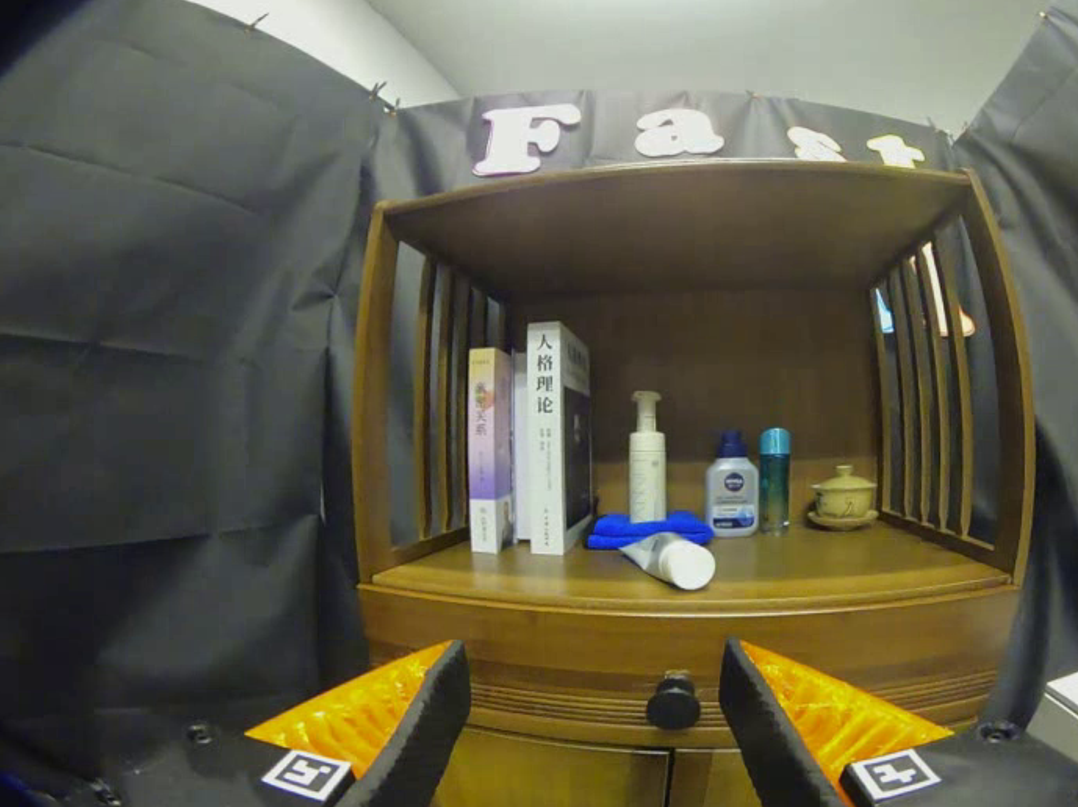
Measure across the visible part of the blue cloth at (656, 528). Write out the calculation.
Real size ≈ 12.7 cm
Endpoints: (588, 532), (708, 526)
Size in the image = √((708 - 588)² + (532 - 526)²) = 120 px
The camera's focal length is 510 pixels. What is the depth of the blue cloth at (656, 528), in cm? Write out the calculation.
Depth = focal length × real size / size in the image = 510 × 12.7 / 120 = 54.0 cm
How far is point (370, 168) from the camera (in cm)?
104.0
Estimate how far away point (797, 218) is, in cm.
42.9
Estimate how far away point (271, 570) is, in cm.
74.8
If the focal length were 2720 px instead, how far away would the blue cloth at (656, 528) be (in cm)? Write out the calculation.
Depth = focal length × real size / size in the image = 2720 × 12.7 / 120 = 287.9 cm
